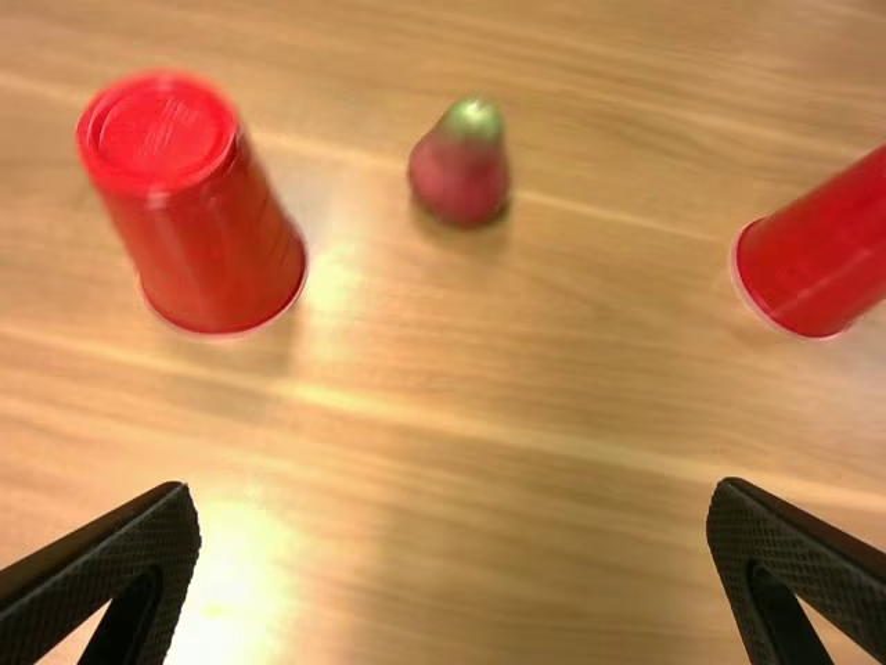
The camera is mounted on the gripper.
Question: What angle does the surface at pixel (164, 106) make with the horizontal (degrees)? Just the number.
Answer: 5

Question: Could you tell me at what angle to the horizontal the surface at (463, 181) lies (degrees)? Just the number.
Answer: 74

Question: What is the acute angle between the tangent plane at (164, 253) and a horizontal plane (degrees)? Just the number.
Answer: 83

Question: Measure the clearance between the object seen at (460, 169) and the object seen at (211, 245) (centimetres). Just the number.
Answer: 7.2

